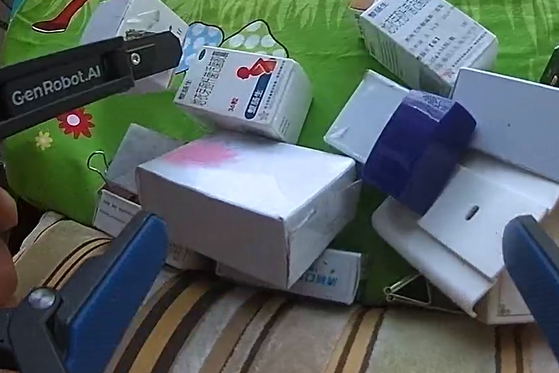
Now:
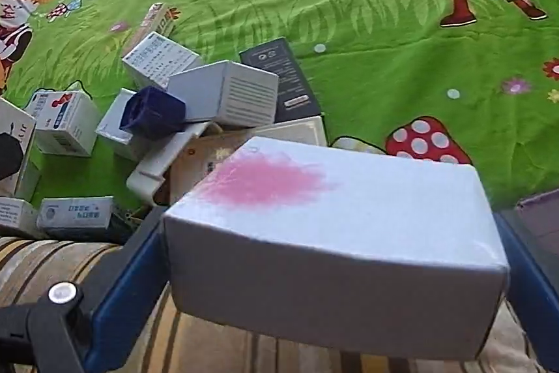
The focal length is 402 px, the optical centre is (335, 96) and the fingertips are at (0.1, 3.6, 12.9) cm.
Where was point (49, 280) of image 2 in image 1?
out of view
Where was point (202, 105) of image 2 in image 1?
[551, 155]
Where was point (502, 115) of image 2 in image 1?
out of view
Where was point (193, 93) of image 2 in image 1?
[526, 126]
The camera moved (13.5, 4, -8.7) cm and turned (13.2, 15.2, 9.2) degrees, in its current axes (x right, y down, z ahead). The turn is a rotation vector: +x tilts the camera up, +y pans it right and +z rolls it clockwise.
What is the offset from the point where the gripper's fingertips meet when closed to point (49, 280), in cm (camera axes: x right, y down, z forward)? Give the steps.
Same point in image 1: out of view, so can't triangulate
Depth ~ 16.8 cm
Right of the camera ~ -16.3 cm
Down from the camera ~ 10.5 cm
Offset = (right, down, depth) - fingertips = (-16.3, 10.5, 16.8) - (0.1, 3.6, 12.9) = (-16.4, 6.9, 3.9) cm
Between the fingers? no
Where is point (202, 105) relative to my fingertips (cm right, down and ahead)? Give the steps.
Same point in image 1: (551, 155)
Lens distortion: too large to triangulate
Depth ~ 23.8 cm
Right of the camera ~ -8.2 cm
Down from the camera ~ 0.6 cm
Offset = (right, down, depth) - fingertips = (-8.2, 0.6, 23.8) - (0.1, 3.6, 12.9) = (-8.3, -3.0, 10.9) cm
Between the fingers? no
